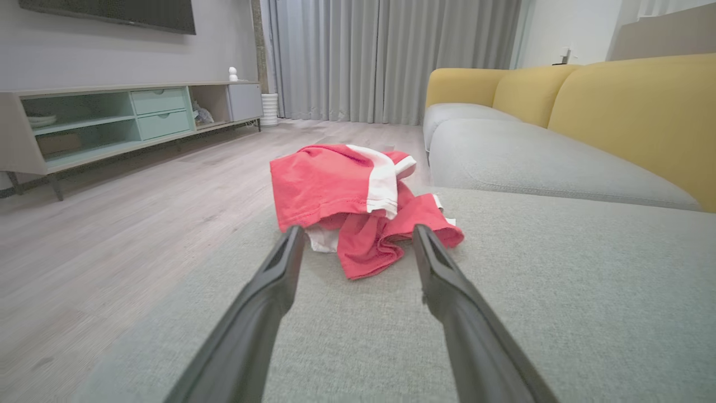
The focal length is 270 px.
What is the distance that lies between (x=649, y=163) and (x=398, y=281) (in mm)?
1021

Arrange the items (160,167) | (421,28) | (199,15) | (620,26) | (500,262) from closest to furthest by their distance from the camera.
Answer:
(500,262) → (620,26) → (160,167) → (199,15) → (421,28)

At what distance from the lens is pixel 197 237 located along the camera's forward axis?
3.448 feet

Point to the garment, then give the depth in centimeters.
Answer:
[358, 202], 25.5 centimeters

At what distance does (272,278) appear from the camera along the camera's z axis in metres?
0.08

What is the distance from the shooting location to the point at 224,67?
2.71 m

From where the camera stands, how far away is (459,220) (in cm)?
36.0

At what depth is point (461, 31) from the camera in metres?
3.08

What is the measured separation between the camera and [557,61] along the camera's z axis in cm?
202.1

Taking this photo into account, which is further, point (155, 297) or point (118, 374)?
point (155, 297)

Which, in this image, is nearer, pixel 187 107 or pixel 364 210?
pixel 364 210

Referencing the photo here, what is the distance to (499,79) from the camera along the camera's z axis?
7.984 feet

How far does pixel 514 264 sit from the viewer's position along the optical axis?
276mm

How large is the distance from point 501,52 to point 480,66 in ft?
0.85

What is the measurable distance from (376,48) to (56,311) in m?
3.63

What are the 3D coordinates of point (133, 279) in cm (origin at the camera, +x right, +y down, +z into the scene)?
(-70.6, 20.7, 83.4)

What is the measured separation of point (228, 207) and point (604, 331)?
134.0cm

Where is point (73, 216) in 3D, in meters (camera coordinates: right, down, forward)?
(-1.275, 0.011, 1.164)
